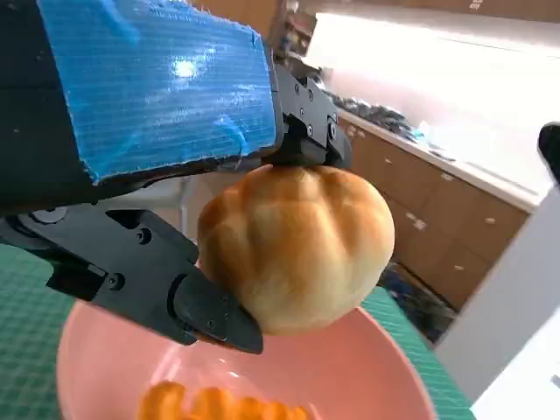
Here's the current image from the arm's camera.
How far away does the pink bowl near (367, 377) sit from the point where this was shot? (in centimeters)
23.3
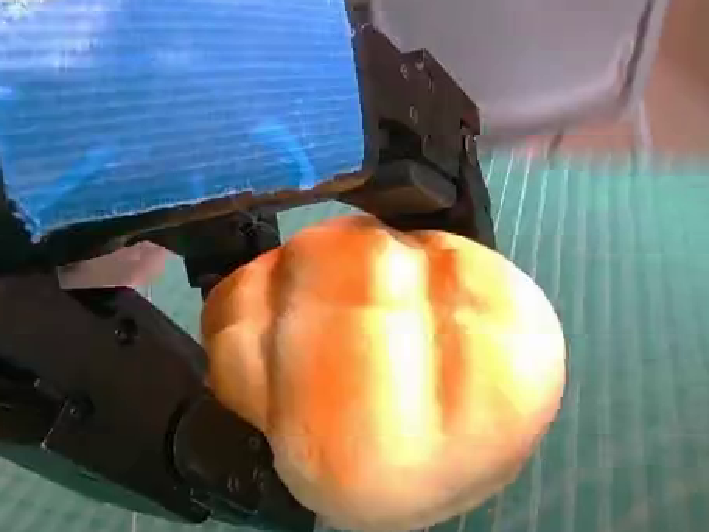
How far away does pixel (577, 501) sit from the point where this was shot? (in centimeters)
17.0
